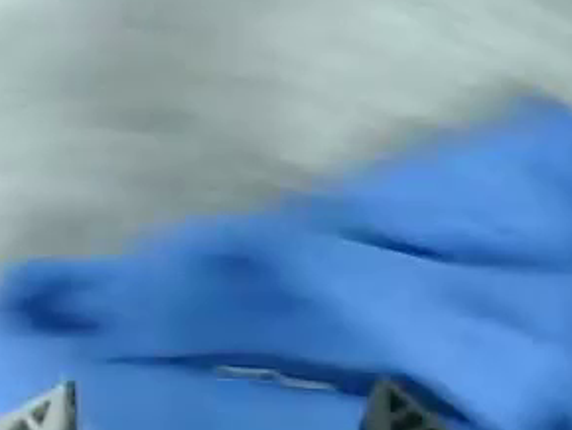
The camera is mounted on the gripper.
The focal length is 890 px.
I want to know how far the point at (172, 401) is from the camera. 28.0 centimeters.
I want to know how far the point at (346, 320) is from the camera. 28.0 centimeters.
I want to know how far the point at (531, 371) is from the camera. 27.4 centimeters.
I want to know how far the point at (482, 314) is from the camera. 27.6 centimeters.
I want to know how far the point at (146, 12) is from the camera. 29.6 centimeters.
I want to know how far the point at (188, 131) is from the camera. 29.1 centimeters.
